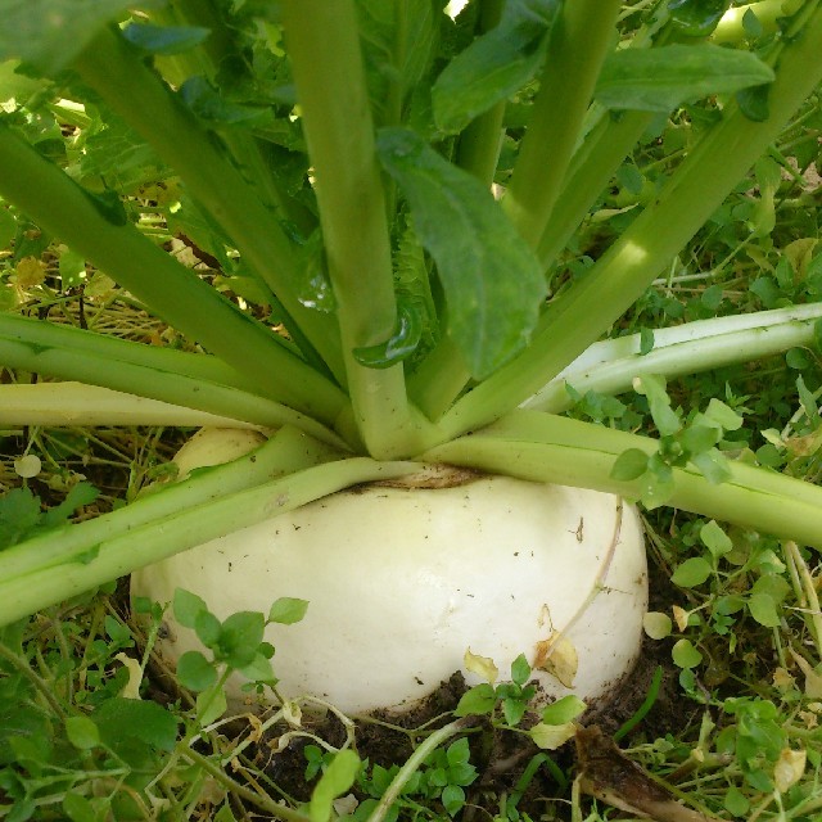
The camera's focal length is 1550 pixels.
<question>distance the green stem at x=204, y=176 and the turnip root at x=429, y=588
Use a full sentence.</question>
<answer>The distance from the green stem at x=204, y=176 to the turnip root at x=429, y=588 is 16.9 centimetres.</answer>
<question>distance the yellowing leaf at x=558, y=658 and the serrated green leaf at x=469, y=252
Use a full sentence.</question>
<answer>The distance from the yellowing leaf at x=558, y=658 to the serrated green leaf at x=469, y=252 is 21.1 centimetres.</answer>
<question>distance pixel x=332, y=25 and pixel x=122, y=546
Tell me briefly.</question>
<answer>The distance from pixel x=332, y=25 to pixel x=122, y=546 is 18.8 centimetres.</answer>
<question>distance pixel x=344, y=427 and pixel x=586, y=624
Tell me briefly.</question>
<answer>The distance from pixel x=344, y=427 to pixel x=586, y=624 is 11.7 centimetres.</answer>
